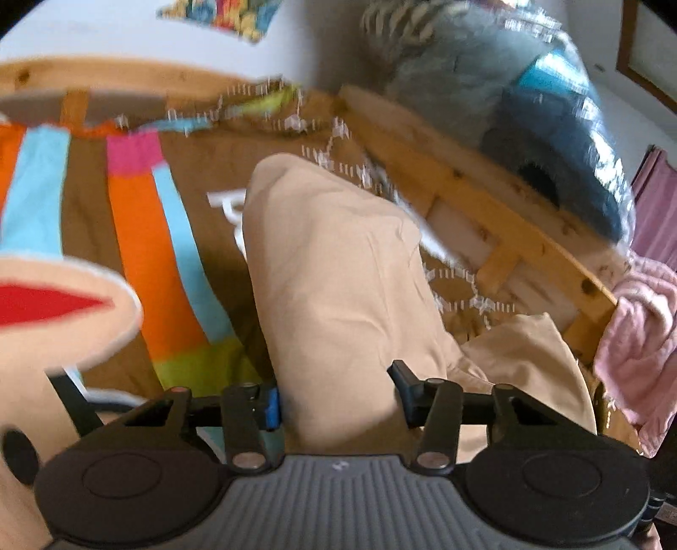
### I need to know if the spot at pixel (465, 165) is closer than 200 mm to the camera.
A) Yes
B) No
B

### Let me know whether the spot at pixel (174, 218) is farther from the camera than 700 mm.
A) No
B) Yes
A

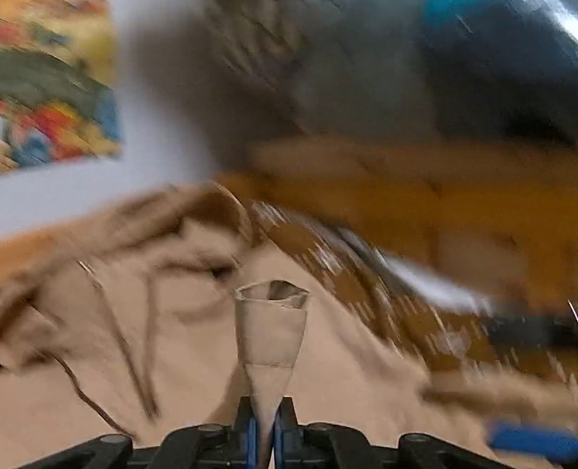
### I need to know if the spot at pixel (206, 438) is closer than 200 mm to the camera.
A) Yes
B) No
A

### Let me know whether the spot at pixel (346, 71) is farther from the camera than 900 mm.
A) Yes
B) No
B

